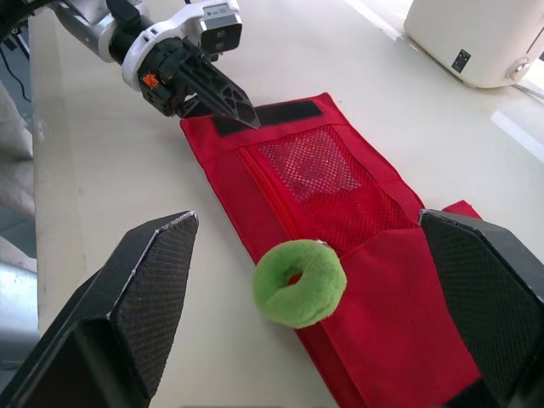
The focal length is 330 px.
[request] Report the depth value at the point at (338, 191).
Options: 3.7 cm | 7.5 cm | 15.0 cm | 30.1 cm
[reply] 30.1 cm
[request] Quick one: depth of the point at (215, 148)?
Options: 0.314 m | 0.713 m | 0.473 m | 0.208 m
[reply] 0.314 m
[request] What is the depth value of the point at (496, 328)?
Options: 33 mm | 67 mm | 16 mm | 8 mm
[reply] 67 mm
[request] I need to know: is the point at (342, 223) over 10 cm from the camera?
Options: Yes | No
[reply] Yes
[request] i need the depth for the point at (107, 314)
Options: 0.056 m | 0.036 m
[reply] 0.056 m
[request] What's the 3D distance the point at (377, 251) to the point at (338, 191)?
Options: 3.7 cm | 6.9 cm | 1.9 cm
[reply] 6.9 cm
